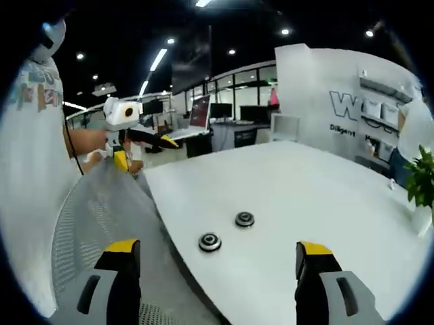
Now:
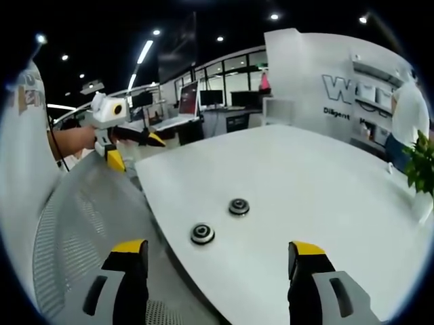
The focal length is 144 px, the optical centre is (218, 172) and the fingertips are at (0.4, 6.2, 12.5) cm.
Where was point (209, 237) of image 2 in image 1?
[216, 245]
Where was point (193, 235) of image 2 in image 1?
[201, 243]
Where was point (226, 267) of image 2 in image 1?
[232, 274]
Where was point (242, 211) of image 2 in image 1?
[248, 223]
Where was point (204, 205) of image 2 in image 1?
[211, 216]
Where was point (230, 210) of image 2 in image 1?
[237, 222]
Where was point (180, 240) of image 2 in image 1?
[189, 247]
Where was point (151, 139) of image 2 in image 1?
[164, 141]
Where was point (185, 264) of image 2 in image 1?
[192, 269]
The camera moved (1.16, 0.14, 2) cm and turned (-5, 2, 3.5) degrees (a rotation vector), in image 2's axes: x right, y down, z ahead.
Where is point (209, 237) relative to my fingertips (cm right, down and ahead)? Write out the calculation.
Same point in image 1: (216, 245)
Lens distortion: small
Without the rotation = (216, 245) rotated by (5, -2, -3.5) degrees = (215, 230)
Shift in y = 230 - 237 = -7 px, too small to triangulate
Depth by eye ~ 22.8 cm
Right of the camera ~ -1.5 cm
Down from the camera ~ 11.1 cm
Offset = (right, down, depth) - fingertips = (-1.5, 11.1, 22.8) - (0.4, 6.2, 12.5) = (-1.9, 4.9, 10.3) cm
Would closing now pinch that exact spot? no
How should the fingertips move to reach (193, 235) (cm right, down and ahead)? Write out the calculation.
Same point in image 1: (201, 243)
Lens distortion: small
Without the rotation = (201, 243) rotated by (5, -2, -3.5) degrees = (200, 229)
Shift in x = 200 - 193 = 7 px, too small to triangulate
Depth by eye ~ 23.1 cm
Right of the camera ~ -4.3 cm
Down from the camera ~ 11.0 cm
Offset = (right, down, depth) - fingertips = (-4.3, 11.0, 23.1) - (0.4, 6.2, 12.5) = (-4.7, 4.8, 10.6) cm
Would closing now pinch that exact spot? no
